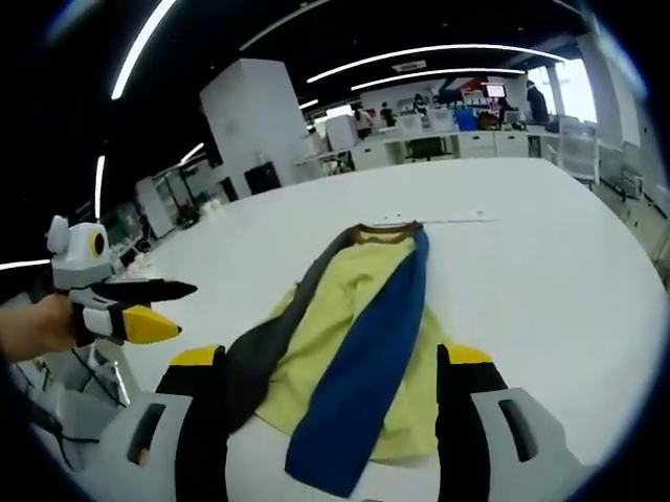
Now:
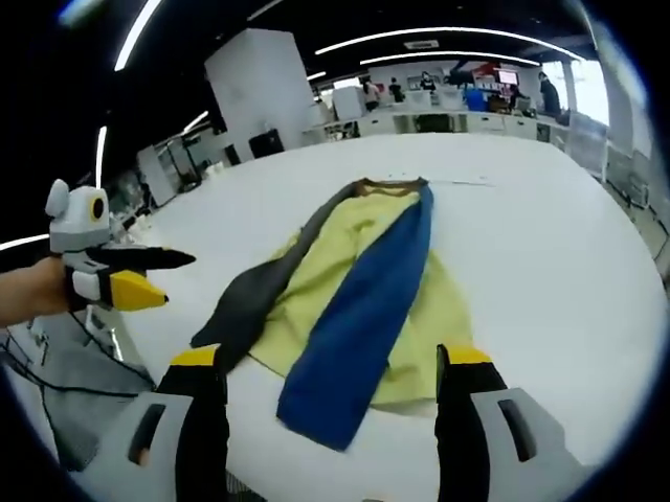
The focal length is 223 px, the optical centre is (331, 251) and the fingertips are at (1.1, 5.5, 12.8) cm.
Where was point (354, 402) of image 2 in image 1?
[355, 455]
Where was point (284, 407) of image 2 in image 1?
[291, 461]
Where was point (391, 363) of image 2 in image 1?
[386, 425]
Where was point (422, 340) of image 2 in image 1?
[415, 404]
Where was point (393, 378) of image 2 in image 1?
[388, 437]
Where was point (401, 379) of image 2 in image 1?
[396, 437]
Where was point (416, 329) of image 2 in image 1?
[409, 394]
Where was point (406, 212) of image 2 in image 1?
[402, 265]
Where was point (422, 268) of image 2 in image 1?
[417, 329]
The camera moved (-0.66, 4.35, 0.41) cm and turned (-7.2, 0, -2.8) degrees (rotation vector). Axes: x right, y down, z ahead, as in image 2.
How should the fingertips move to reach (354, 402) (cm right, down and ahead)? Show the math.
Match in image 1: (355, 455)
Lens distortion: too large to triangulate
Depth ~ 15.0 cm
Right of the camera ~ 1.9 cm
Down from the camera ~ 12.3 cm
From the fingertips = (right, down, depth) - fingertips = (1.9, 12.3, 15.0) - (1.1, 5.5, 12.8) = (0.8, 6.8, 2.2) cm
Is that point where the fingertips would close? no
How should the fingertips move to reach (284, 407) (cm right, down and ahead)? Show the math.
Match in image 1: (291, 461)
Lens distortion: too large to triangulate
Depth ~ 15.4 cm
Right of the camera ~ -4.0 cm
Down from the camera ~ 13.5 cm
From the fingertips = (right, down, depth) - fingertips = (-4.0, 13.5, 15.4) - (1.1, 5.5, 12.8) = (-5.1, 8.0, 2.6) cm
Is that point where the fingertips would close? no
